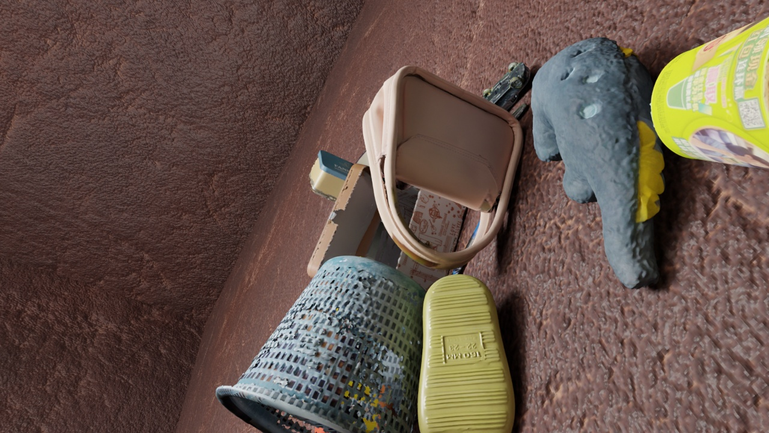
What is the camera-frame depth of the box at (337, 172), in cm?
103.5
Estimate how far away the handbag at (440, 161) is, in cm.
66.4
